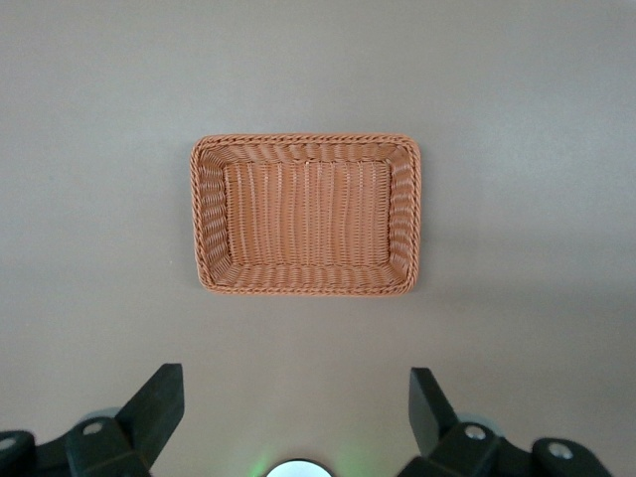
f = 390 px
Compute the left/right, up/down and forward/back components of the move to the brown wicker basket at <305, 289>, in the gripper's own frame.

left: 1.5 centimetres, down: 5.0 centimetres and forward: 43.9 centimetres

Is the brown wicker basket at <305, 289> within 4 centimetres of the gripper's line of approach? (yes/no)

no

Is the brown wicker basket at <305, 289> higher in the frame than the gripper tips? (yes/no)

yes

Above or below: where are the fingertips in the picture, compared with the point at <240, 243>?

below

